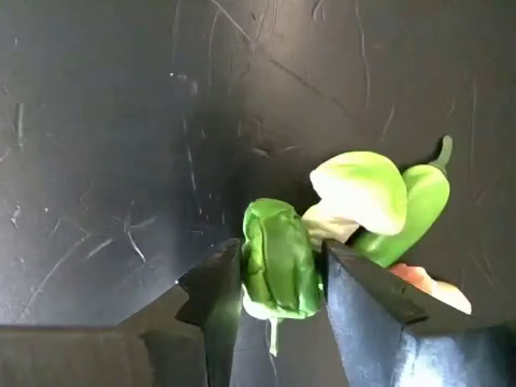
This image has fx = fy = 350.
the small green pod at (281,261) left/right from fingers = 0.3cm left.
